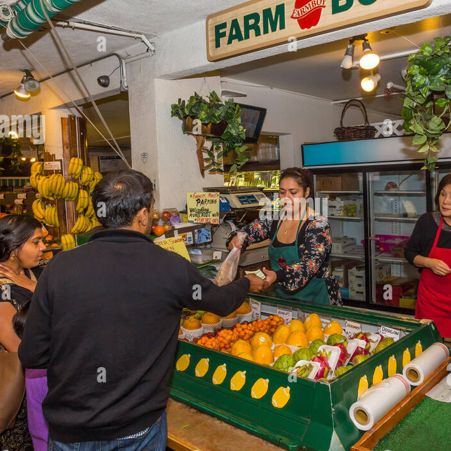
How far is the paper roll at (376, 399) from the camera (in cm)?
184.0
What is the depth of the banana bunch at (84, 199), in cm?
469.1
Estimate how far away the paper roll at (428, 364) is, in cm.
214.6
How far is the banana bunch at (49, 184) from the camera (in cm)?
448.0
